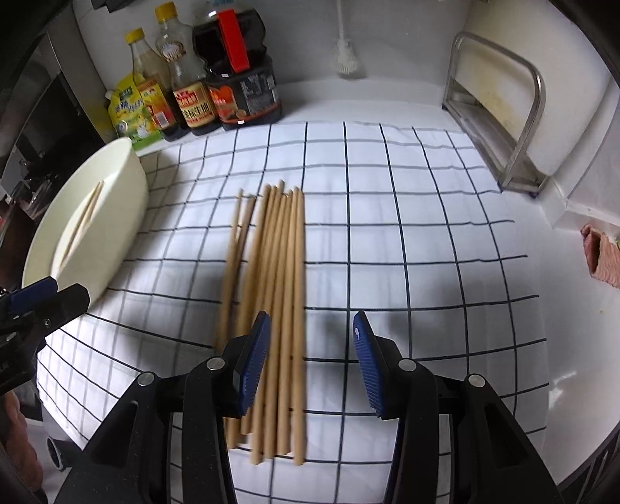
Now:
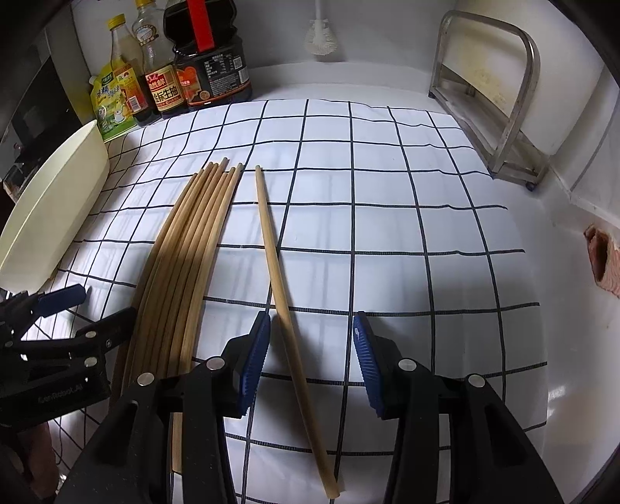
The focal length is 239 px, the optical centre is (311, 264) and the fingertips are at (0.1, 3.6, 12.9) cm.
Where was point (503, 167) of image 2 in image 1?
[510, 182]
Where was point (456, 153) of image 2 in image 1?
[473, 174]
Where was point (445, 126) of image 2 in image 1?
[463, 146]
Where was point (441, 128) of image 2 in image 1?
[459, 148]
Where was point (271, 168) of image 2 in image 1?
[325, 191]
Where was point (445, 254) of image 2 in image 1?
[469, 261]
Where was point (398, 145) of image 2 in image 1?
[427, 168]
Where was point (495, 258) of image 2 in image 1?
[506, 263]
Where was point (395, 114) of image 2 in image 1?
[420, 135]
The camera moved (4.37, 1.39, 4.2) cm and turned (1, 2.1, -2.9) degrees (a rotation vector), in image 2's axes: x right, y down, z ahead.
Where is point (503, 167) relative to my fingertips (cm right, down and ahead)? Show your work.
Same point in image 1: (510, 182)
Lens distortion: too large to triangulate
Estimated depth ≈ 16.5 cm
Right of the camera ≈ 19.1 cm
Down from the camera ≈ -9.6 cm
From the fingertips = (right, down, depth) − fingertips = (19.1, -9.6, 16.5) − (0.1, 3.6, 12.9) = (19.0, -13.2, 3.6) cm
Would closing now pinch that exact spot? no
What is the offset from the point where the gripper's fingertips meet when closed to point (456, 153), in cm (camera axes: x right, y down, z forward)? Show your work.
Same point in image 1: (473, 174)
Lens distortion: noticeable, but triangulation still works here
Without the rotation = (473, 174) rotated by (-1, -2.1, 2.9) degrees = (464, 189)
Parallax in y = 189 − 153 = 36 px
Pixels from centre = 189 − 264 = -75 px
Depth = (focal length × move down − pixels from centre × move ahead) ÷ parallax = (239 × 1.39 − (-75) × 4.2) ÷ 36 = (332.21 − (-315)) ÷ 36 = 647.21 ÷ 36 = 18.0 cm
Right of the camera ≈ 13.9 cm
Down from the camera ≈ -10.6 cm
From the fingertips = (right, down, depth) − fingertips = (13.9, -10.6, 18.0) − (0.1, 3.6, 12.9) = (13.8, -14.2, 5.1) cm
Would closing now pinch that exact spot? no
